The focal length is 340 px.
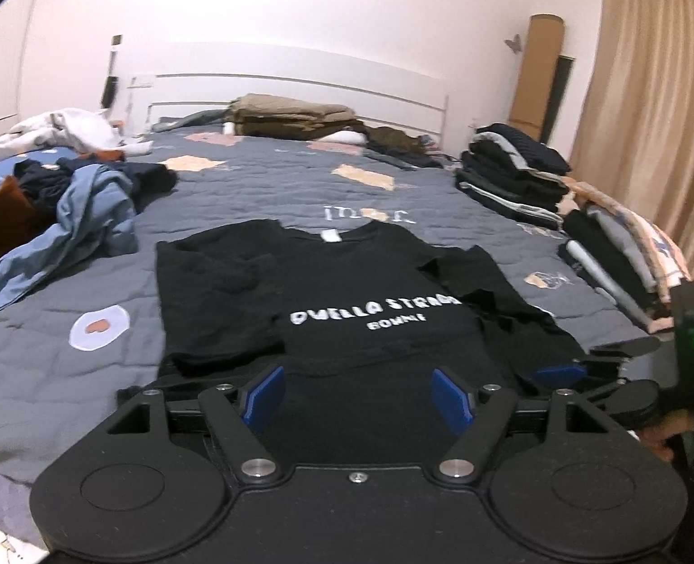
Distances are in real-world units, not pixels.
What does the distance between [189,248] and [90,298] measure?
14.2 centimetres

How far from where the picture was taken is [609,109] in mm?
1234

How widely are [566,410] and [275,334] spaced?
244mm

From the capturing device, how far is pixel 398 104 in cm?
183.6

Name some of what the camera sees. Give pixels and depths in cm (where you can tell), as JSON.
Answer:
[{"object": "black T-shirt", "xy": [349, 280], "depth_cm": 41.5}, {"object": "curtain", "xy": [652, 126]}, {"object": "grey quilted bed", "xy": [268, 189], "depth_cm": 71.5}]

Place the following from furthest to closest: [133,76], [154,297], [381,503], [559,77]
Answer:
[559,77] > [133,76] > [154,297] > [381,503]

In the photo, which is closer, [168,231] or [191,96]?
[168,231]

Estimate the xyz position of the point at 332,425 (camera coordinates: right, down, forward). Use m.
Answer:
(-0.011, 0.098, 0.217)

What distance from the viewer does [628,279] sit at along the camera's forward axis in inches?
20.36

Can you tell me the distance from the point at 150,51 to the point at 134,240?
1775 millimetres

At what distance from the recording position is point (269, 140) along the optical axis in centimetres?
137.3

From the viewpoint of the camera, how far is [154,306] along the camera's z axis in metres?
0.316

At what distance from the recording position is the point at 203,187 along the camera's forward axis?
674 millimetres

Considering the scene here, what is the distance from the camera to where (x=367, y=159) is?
4.409ft

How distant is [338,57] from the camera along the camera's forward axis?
1.623 meters

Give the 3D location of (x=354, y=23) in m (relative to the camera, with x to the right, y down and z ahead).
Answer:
(0.028, -1.519, 1.556)

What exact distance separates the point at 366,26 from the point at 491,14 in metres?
0.958

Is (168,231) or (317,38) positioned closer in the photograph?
(168,231)
